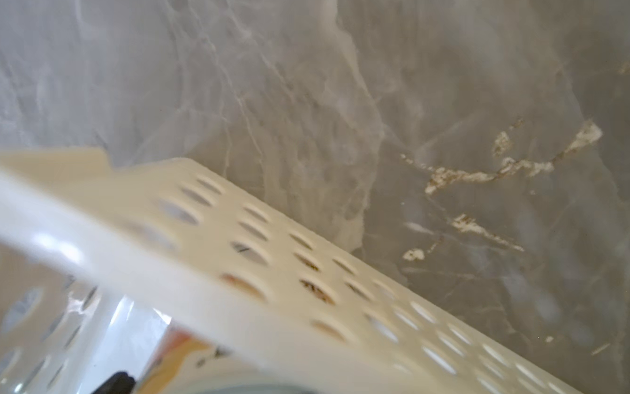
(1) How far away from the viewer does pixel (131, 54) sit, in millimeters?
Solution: 95 millimeters
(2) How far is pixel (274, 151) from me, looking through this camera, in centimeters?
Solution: 10.7 centimeters
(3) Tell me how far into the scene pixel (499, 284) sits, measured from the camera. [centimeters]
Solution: 12.7 centimeters
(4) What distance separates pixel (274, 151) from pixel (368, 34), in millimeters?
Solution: 46 millimeters
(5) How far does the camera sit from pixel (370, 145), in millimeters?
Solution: 111 millimeters
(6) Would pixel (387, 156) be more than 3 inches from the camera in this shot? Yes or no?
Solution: Yes
